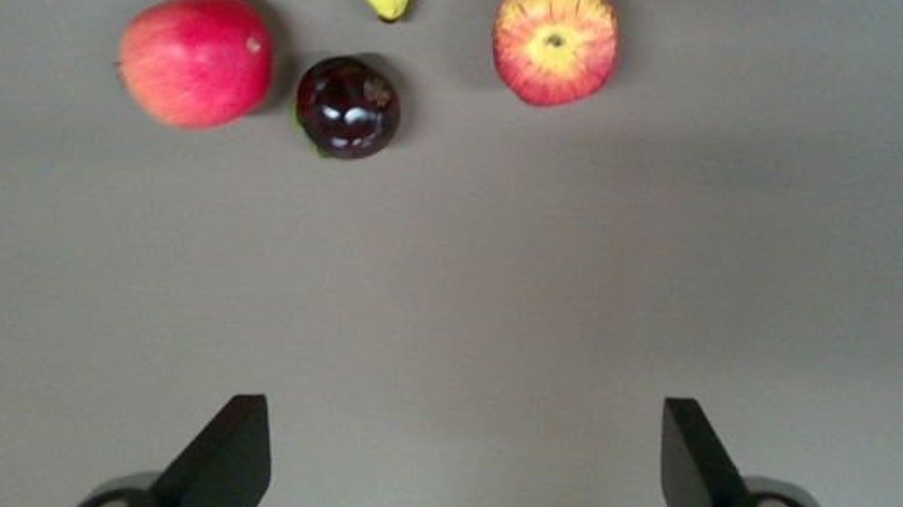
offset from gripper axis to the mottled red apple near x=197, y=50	153 mm left, 113 mm up
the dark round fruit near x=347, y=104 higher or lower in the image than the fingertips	higher
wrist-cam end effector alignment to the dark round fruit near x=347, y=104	79 mm left, 86 mm up
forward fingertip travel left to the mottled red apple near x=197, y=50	196 mm
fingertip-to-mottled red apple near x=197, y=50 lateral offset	153 mm left
